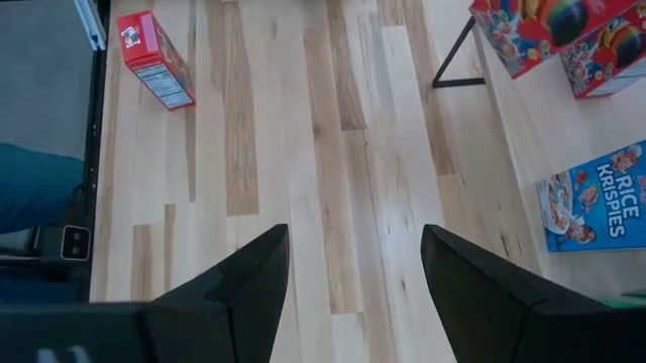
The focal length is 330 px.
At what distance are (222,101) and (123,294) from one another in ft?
1.015

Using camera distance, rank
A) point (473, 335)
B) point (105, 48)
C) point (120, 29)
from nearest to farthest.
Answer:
point (473, 335)
point (120, 29)
point (105, 48)

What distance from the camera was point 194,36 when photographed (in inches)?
21.33

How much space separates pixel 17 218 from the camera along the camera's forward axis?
431 millimetres

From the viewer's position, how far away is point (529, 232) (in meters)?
0.322

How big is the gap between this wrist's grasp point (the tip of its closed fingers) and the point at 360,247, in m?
0.359

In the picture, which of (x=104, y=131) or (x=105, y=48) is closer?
(x=104, y=131)

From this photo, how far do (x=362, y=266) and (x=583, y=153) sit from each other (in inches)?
11.34

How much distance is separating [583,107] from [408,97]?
231 mm

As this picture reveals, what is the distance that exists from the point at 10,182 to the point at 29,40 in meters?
0.684

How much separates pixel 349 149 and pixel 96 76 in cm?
42.2

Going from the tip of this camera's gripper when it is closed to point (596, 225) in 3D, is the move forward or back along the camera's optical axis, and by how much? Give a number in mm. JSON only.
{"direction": "forward", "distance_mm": 151}

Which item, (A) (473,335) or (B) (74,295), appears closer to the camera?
(A) (473,335)

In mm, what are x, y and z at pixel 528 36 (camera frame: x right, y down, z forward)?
(148, -107, 236)

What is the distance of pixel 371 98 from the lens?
20.44 inches

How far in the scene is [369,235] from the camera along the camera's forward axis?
463 mm

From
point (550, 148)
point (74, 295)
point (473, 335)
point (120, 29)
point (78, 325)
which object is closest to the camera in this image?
point (78, 325)

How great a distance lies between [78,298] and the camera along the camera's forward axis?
1.408ft

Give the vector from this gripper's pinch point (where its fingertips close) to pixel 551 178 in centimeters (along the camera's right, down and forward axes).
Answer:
(20.7, -2.3, 20.3)

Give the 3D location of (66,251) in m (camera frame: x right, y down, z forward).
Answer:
(-0.324, 0.085, 0.402)

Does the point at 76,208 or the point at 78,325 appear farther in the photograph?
the point at 76,208

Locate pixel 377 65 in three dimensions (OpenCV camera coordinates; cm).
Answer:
(8.3, -19.4, 53.5)

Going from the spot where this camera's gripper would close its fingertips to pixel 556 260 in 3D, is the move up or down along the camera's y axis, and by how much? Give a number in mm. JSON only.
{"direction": "down", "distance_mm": 56}

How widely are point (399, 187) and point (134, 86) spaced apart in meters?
0.444

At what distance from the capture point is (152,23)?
40.3 cm

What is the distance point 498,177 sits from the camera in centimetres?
48.9

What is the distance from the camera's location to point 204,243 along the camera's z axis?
0.455 m
